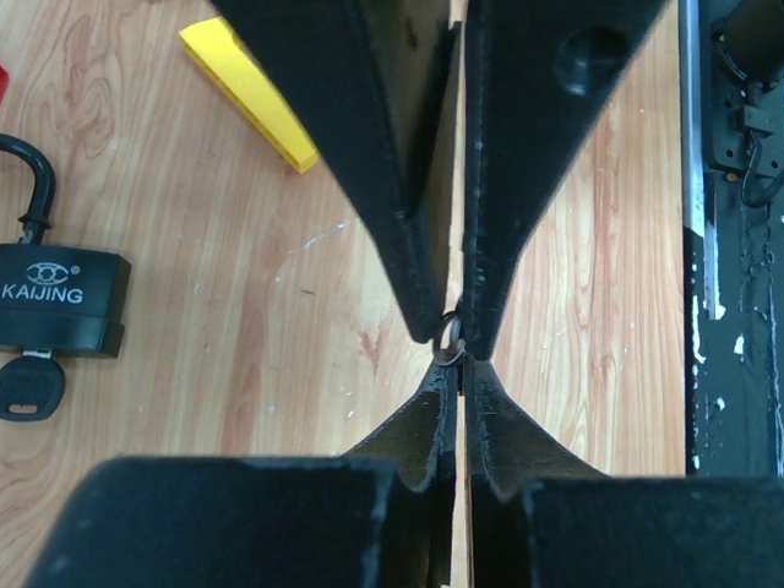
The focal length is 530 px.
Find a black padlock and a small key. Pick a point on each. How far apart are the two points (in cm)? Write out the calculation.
Black padlock: pixel (48, 311), depth: about 23.1 cm
Small key: pixel (27, 391), depth: about 23.0 cm
Difference in the image plane: about 3.6 cm
Depth difference = 23.1 - 23.0 = 0.1 cm
Straight-line distance = sqrt(difference in the image plane^2 + depth difference^2) = sqrt(3.6^2 + 0.1^2) = 3.6 cm
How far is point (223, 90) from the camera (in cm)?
29.1
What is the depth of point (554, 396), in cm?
31.9
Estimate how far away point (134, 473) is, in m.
0.035
